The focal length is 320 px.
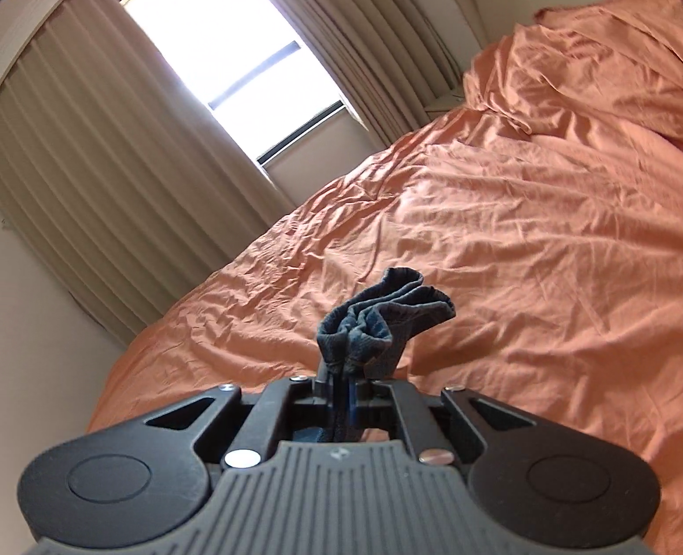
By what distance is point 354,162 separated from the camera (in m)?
1.71

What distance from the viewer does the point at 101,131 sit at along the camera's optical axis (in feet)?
4.10

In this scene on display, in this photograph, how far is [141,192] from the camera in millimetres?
1443

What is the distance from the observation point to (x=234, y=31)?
4.477 feet

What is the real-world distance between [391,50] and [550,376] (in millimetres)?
1683

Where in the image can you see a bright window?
[240, 54]

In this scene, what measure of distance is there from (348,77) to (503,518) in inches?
66.55

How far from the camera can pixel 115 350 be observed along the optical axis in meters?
1.73

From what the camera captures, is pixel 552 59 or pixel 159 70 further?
pixel 159 70

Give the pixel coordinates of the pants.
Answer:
(380, 314)

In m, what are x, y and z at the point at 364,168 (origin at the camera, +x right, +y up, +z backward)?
(0.070, 0.328, -0.960)

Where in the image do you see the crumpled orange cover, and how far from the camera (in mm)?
[520, 251], 360 mm

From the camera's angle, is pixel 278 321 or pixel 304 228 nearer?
pixel 278 321

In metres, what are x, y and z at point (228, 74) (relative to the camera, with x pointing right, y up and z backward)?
(-0.610, 1.104, -1.473)

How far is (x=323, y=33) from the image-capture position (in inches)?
50.28

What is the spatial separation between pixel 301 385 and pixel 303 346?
0.40 metres

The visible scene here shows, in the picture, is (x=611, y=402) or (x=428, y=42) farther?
(x=428, y=42)

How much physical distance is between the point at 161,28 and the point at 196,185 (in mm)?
988

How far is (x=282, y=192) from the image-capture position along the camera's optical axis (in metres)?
1.68

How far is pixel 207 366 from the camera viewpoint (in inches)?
25.31
